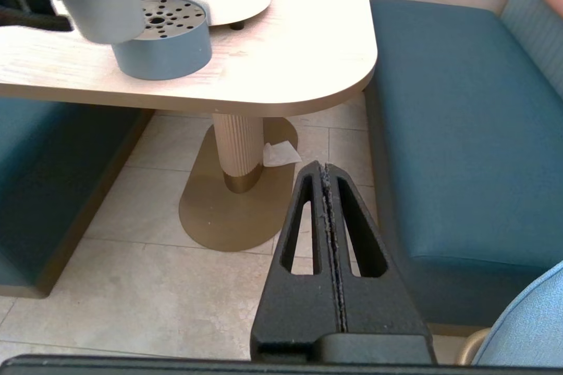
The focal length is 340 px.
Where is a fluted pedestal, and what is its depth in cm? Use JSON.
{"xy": [238, 151], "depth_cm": 111.0}
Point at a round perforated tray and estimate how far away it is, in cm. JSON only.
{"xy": [168, 39], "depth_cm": 36.7}
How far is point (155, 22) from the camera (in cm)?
39.1
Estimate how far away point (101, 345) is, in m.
0.899
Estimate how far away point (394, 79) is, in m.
0.948
